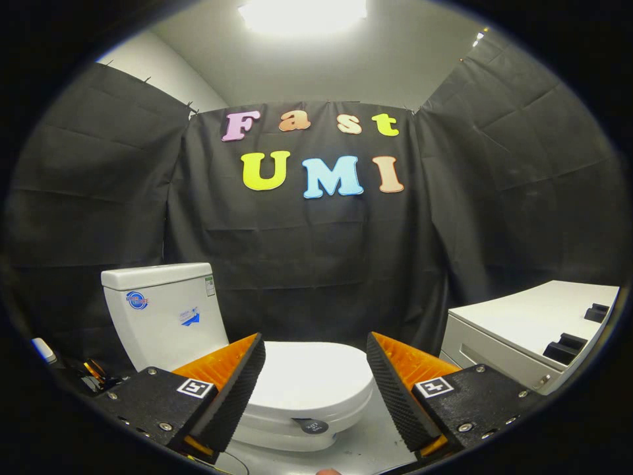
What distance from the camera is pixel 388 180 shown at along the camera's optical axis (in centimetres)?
121.6

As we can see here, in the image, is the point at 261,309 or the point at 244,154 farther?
the point at 244,154

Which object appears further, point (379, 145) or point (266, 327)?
point (379, 145)

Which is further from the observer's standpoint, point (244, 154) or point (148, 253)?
point (244, 154)

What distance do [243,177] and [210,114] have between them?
803 mm

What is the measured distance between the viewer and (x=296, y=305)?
1080 mm

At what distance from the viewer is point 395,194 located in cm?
120.2

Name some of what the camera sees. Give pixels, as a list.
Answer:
- white cabinet (526,330)

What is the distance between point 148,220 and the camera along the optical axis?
906mm

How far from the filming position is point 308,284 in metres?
1.098

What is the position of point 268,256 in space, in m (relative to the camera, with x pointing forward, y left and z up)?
(1.119, 0.257, -0.117)

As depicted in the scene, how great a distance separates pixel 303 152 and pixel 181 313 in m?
1.249

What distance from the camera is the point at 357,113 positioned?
1372 millimetres

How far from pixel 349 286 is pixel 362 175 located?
743 millimetres

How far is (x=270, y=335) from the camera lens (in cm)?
105.4

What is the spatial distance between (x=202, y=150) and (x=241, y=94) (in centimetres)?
216.0

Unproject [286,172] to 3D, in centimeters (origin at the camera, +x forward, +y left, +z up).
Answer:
(126.4, 18.5, 45.8)

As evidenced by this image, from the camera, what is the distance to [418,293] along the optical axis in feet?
3.601
